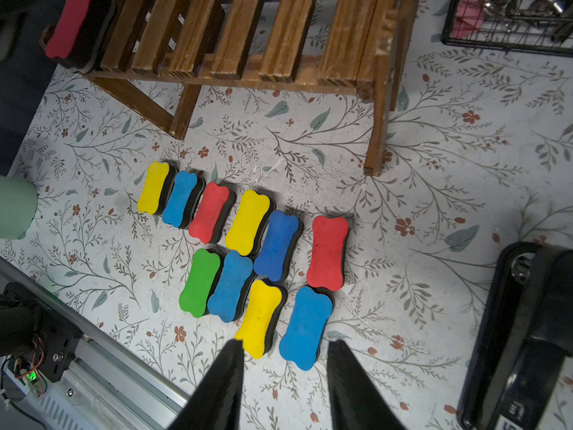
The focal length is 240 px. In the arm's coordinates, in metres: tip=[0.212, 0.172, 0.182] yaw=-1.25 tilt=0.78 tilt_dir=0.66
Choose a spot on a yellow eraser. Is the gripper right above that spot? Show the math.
Yellow eraser: pixel (268, 296)
Spot straight below the gripper: (340, 308)
Error right in the image ≈ -0.076 m
Error up in the image ≈ 0.010 m
Image right, in the arm's axes = (cos(yaw), sin(yaw)) = (cos(-1.25), sin(-1.25)) = (0.315, -0.949)
Image up, in the arm's axes = (-sin(yaw), cos(yaw)) = (0.949, 0.315)
Move = error right × image right + error up × image up = -0.076 × (0.315, -0.949) + 0.010 × (0.949, 0.315) = (-0.014, 0.075) m
New position = tip + move = (0.212, 0.172) + (-0.014, 0.075) = (0.198, 0.247) m
Distance to move = √((-0.014)² + 0.075²) = 0.076 m
Lined up (within 0.02 m)? 0.076 ≥ 0.02, so no
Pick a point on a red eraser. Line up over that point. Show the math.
Red eraser: pixel (331, 230)
Spot straight below the gripper: (340, 308)
Error right in the image ≈ -0.004 m
Error up in the image ≈ 0.075 m
Image right, in the arm's axes = (cos(yaw), sin(yaw)) = (cos(-1.25), sin(-1.25)) = (0.315, -0.949)
Image up, in the arm's axes = (-sin(yaw), cos(yaw)) = (0.949, 0.315)
Move = error right × image right + error up × image up = -0.004 × (0.315, -0.949) + 0.075 × (0.949, 0.315) = (0.070, 0.027) m
New position = tip + move = (0.212, 0.172) + (0.070, 0.027) = (0.282, 0.199) m
Distance to move = √(0.070² + 0.027²) = 0.075 m
Lined up before the move (within 0.02 m)? 0.075 ≥ 0.02, so no
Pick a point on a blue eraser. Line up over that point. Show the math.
Blue eraser: pixel (299, 346)
Spot straight below the gripper: (340, 308)
Error right in the image ≈ -0.041 m
Error up in the image ≈ -0.034 m
Image right, in the arm's axes = (cos(yaw), sin(yaw)) = (cos(-1.25), sin(-1.25)) = (0.315, -0.949)
Image up, in the arm's axes = (-sin(yaw), cos(yaw)) = (0.949, 0.315)
Move = error right × image right + error up × image up = -0.041 × (0.315, -0.949) + (-0.034) × (0.949, 0.315) = (-0.045, 0.028) m
New position = tip + move = (0.212, 0.172) + (-0.045, 0.028) = (0.167, 0.200) m
Distance to move = √((-0.045)² + 0.028²) = 0.053 m
Lined up before the move (within 0.02 m)? 0.053 ≥ 0.02, so no
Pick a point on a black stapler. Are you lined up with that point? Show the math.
Black stapler: pixel (548, 280)
Spot straight below the gripper: (340, 308)
Error right in the image ≈ 0.147 m
Error up in the image ≈ 0.028 m
Image right, in the arm's axes = (cos(yaw), sin(yaw)) = (cos(-1.25), sin(-1.25)) = (0.315, -0.949)
Image up, in the arm's axes = (-sin(yaw), cos(yaw)) = (0.949, 0.315)
Move = error right × image right + error up × image up = 0.147 × (0.315, -0.949) + 0.028 × (0.949, 0.315) = (0.073, -0.131) m
New position = tip + move = (0.212, 0.172) + (0.073, -0.131) = (0.285, 0.041) m
Distance to move = √(0.073² + (-0.131)²) = 0.150 m
Lined up (within 0.02 m)? 0.150 ≥ 0.02, so no
